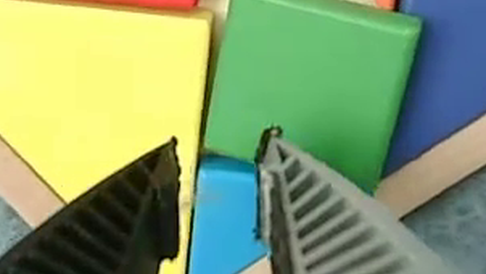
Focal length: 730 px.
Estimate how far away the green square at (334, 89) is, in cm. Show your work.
Real span ≈ 3.6 cm
Endpoints: (218, 60), (399, 106)
Span in pixels = √((399 − 218)² + (106 − 60)²) = 187 px
Distance from the camera = focal length × real span ÷ span in pixels = 730 × 3.6 ÷ 187 = 14.1 cm
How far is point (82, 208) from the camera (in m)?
0.11
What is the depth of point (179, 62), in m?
0.14
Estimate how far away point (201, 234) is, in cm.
15.5
